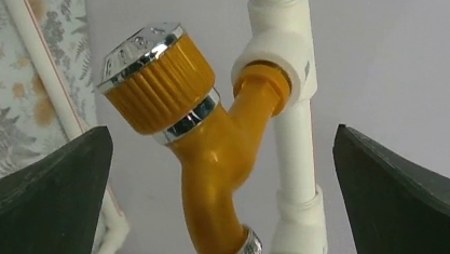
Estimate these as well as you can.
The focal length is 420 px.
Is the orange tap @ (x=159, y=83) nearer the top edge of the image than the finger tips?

Yes.

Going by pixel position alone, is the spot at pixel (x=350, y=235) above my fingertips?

No.

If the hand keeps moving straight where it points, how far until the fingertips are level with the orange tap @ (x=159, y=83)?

Around 0.013 m.

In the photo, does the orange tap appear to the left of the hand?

Yes.

